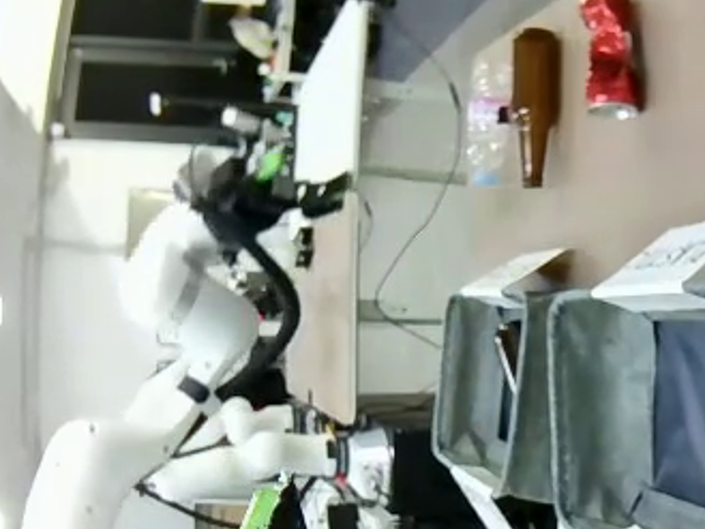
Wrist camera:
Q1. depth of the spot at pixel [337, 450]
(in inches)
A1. About 82.0 inches from the camera.

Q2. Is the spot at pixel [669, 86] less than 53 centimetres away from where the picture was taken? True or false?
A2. False

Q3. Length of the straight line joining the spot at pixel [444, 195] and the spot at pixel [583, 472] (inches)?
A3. Looks like 86.8 inches.

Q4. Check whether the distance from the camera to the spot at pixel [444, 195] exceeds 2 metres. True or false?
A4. True

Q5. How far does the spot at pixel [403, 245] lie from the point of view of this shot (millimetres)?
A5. That's 2723 millimetres.

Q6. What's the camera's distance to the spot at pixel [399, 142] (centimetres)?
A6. Somewhere near 289.7 centimetres.

